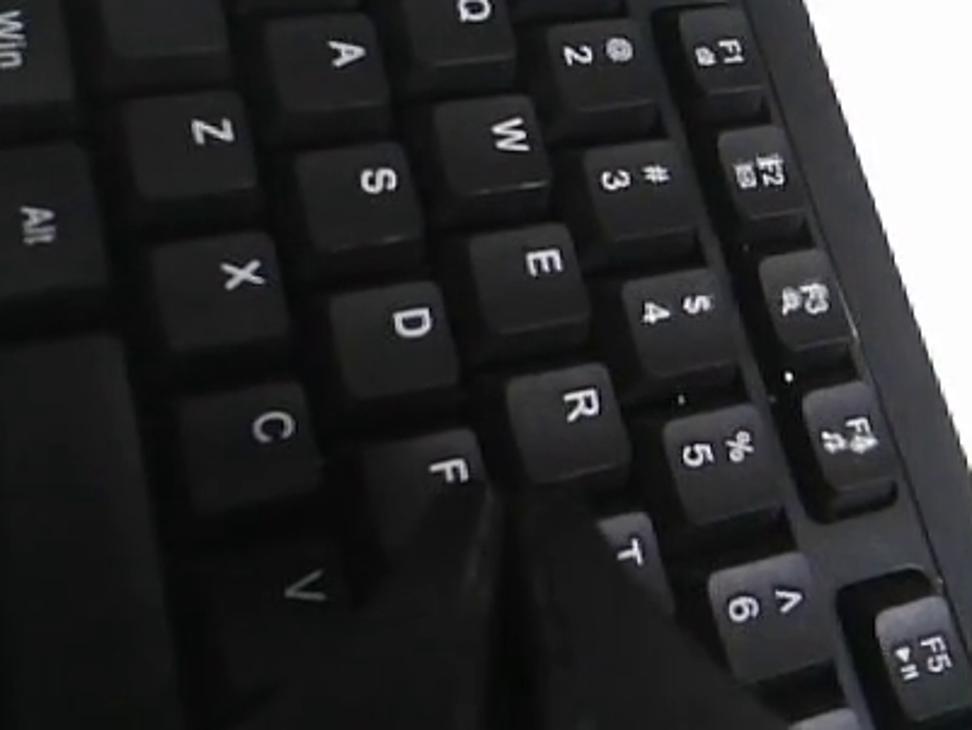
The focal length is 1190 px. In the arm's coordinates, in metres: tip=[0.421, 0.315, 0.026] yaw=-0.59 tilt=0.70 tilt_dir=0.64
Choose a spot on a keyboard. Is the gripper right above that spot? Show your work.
Keyboard: pixel (277, 158)
Where the gripper would land: (456, 635)
Gap right in the image ≈ -0.025 m
Gap up in the image ≈ 0.058 m
Image right, in the arm's axes = (cos(yaw), sin(yaw)) = (cos(-0.59), sin(-0.59)) = (0.831, -0.556)
Image up, in the arm's axes = (-sin(yaw), cos(yaw)) = (0.556, 0.831)
Move = gap right * image right + gap up * image up = -0.025 * (0.831, -0.556) + 0.058 * (0.556, 0.831) = (0.011, 0.062) m
New position = tip + move = (0.421, 0.315) + (0.011, 0.062) = (0.432, 0.377) m
Distance to move = sqrt(0.011^2 + 0.062^2) = 0.063 m
Lined up (within 0.02 m)? 0.063 >= 0.02, so no
